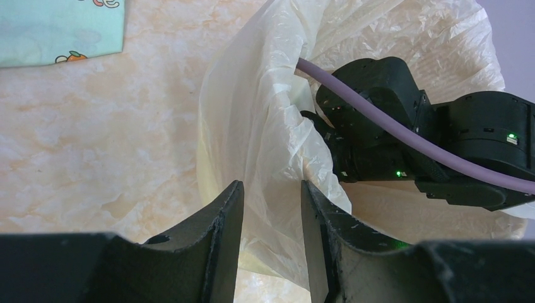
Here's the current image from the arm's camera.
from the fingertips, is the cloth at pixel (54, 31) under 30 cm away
No
